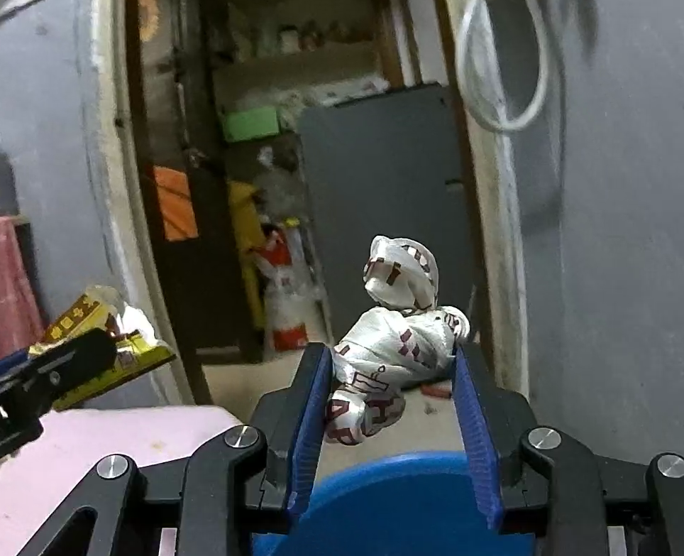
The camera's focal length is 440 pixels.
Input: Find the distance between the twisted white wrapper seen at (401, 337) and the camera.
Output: The depth is 115 mm.
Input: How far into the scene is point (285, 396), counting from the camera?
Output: Depth: 98 mm.
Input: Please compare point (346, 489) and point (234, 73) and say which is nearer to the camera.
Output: Point (346, 489) sits closer.
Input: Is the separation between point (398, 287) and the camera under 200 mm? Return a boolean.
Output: true
